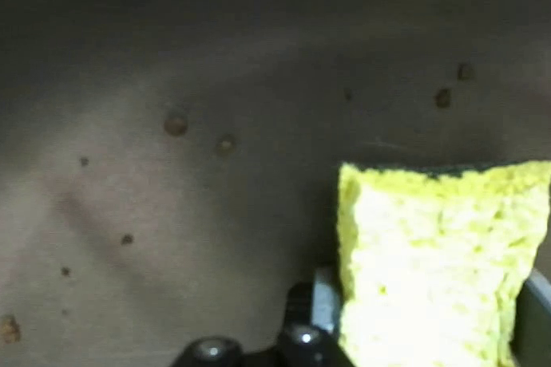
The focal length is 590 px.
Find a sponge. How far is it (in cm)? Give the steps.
Pixel: (443, 268)
Edge pixels: (342, 285), (522, 282)
Size in the image = √((522 − 342)² + (285 − 282)²) = 180 px
Actual size ≈ 4.5 cm
Depth = focal length × actual size / size in the image = 590 × 4.5 / 180 = 14.8 cm
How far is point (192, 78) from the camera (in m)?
0.143
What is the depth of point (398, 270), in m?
0.139
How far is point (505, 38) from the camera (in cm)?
14.1
